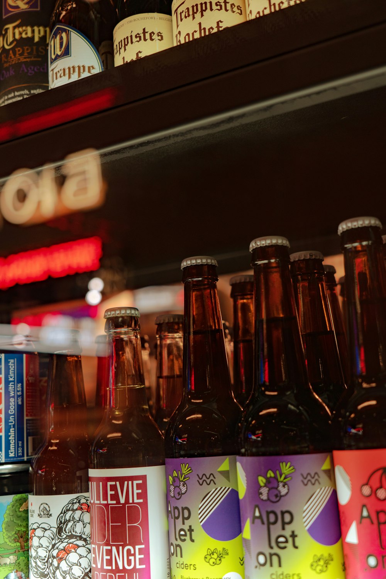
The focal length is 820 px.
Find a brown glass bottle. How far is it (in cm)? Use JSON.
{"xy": [280, 366], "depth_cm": 56.7}
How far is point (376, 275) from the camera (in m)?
0.55
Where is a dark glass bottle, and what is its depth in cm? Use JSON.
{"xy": [316, 326], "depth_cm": 63.6}
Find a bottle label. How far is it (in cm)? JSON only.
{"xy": [71, 56], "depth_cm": 67.7}
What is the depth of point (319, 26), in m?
0.53
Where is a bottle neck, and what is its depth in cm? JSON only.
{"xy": [276, 327], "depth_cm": 57.4}
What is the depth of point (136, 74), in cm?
58.4
